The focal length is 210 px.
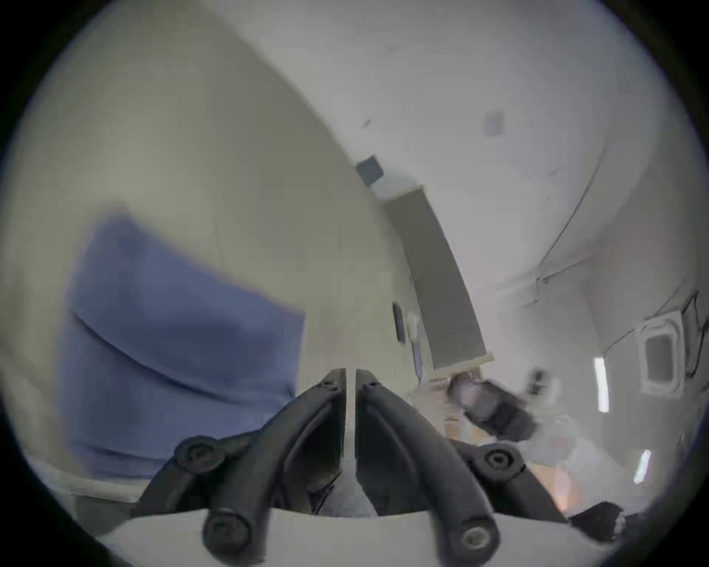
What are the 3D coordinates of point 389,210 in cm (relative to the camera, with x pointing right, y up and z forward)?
(23.5, 51.1, 138.3)

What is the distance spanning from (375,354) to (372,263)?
1.141 feet

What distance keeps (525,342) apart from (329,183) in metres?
6.005

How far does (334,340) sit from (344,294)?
0.423 feet

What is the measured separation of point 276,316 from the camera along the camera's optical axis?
0.260 m

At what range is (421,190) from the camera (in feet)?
4.417

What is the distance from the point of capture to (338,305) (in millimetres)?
427

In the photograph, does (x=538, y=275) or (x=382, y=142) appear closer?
(x=382, y=142)

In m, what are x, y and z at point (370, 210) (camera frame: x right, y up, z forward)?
(0.084, 0.397, 1.086)

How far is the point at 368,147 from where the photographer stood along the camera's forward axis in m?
1.063

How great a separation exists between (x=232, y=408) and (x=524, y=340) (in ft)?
20.361

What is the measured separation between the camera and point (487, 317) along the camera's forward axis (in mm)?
4822

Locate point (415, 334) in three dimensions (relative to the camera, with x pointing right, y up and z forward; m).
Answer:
(0.275, -0.231, 0.912)

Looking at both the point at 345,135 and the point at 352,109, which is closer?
the point at 352,109

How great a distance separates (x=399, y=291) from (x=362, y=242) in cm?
31.4

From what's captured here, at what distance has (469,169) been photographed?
1.295 m

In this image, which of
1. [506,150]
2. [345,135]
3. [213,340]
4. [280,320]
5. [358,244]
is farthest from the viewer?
[506,150]

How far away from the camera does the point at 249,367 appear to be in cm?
19.4

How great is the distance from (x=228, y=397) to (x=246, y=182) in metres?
0.297

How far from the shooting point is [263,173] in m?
0.323

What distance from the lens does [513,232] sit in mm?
2279

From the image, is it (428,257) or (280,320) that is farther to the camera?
(428,257)

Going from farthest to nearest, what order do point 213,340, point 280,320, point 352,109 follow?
point 352,109 > point 280,320 > point 213,340
